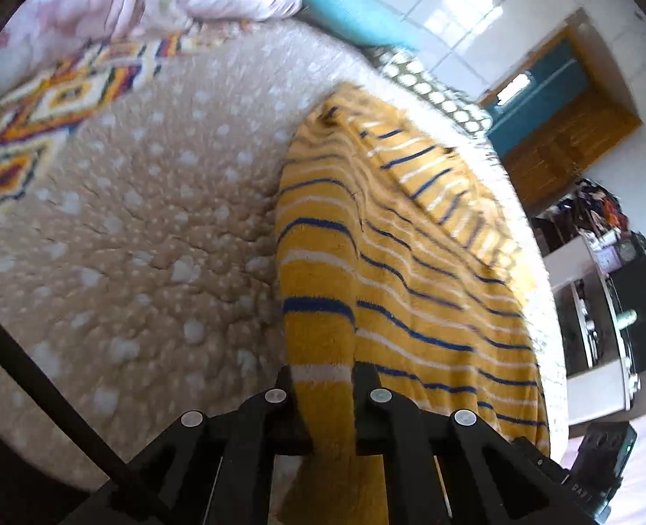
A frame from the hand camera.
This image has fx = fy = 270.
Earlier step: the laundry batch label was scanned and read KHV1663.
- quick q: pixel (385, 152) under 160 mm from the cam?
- No
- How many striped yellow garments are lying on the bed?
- There is one striped yellow garment on the bed.
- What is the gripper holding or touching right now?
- The yellow striped garment
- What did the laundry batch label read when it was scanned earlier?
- The laundry batch label read KHV1663.
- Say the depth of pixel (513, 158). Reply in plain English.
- The distance from the camera to pixel (513, 158) comes out to 2464 mm.
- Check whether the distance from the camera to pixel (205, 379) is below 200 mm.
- Yes
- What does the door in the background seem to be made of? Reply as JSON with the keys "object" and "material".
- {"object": "door", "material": "wood"}
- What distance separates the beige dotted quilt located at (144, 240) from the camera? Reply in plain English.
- The estimated depth of the beige dotted quilt located at (144, 240) from the camera is 138 mm.
